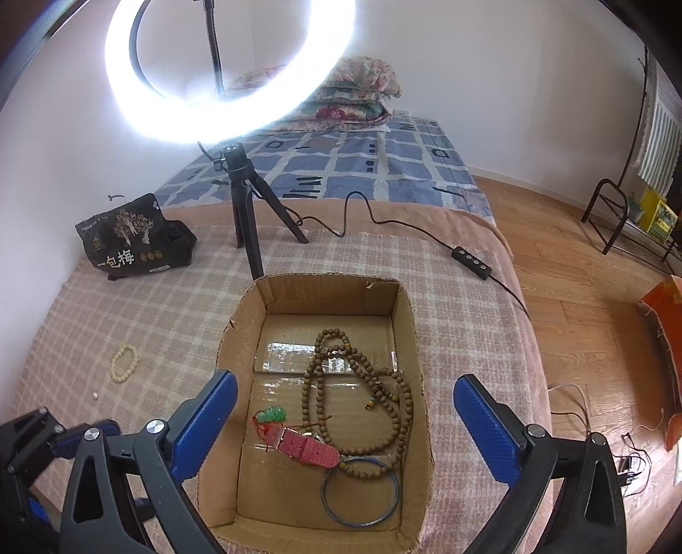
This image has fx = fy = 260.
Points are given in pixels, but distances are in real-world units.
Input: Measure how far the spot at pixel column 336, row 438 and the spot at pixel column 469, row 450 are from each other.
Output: The spot at pixel column 469, row 450 lies at a distance from the spot at pixel column 336, row 438 of about 13.6 cm.
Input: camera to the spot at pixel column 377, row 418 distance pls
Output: From the lens, the spot at pixel column 377, row 418 is about 23.8 cm away.
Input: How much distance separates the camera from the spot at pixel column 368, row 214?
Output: The camera is separated from the spot at pixel column 368, row 214 by 46.5 cm.
